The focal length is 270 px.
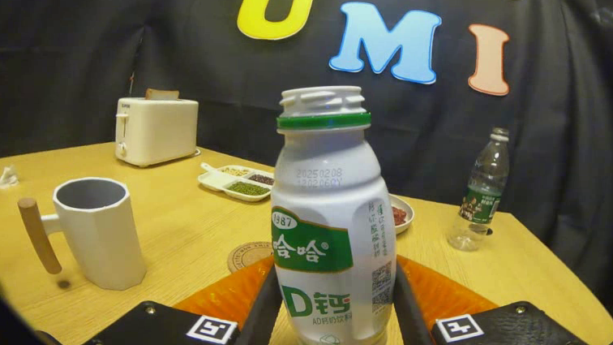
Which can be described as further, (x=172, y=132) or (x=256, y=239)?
(x=172, y=132)

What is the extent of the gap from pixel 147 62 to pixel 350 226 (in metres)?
1.434

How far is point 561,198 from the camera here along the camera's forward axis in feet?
1.876

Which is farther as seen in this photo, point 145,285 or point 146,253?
point 146,253

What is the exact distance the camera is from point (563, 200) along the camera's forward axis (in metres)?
0.557

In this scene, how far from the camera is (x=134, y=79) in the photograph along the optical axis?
1105 millimetres

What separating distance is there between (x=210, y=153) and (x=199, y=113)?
27.8 centimetres

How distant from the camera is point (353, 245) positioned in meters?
0.092

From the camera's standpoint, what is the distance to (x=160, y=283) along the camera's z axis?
0.743ft

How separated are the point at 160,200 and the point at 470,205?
541mm

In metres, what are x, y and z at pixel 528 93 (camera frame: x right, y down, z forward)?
(0.759, -0.301, 0.642)

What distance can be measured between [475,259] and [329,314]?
0.366 m

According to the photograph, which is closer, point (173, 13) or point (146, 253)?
point (146, 253)

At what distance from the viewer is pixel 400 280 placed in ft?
0.367

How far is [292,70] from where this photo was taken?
0.883 meters

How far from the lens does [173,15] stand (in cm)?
98.6

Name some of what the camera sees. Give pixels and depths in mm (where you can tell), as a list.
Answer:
- cup (97,231)
- bottle (330,233): 90 mm
- table (179,241): 325 mm
- coaster (247,255): 299 mm

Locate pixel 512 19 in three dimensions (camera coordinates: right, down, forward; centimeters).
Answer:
(75.2, -64.6, 59.8)
